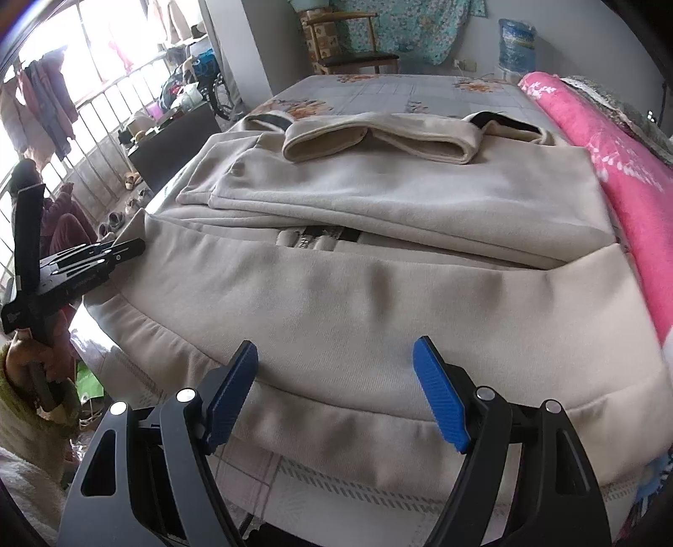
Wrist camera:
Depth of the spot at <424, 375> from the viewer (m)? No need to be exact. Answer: 0.10 m.
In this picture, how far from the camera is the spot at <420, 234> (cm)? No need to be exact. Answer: 15 cm.
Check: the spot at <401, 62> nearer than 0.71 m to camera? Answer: No.
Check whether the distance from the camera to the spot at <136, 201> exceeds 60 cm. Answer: Yes.
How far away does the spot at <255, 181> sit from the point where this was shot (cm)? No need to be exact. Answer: 23 cm.
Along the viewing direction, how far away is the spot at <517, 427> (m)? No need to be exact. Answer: 0.06 m.
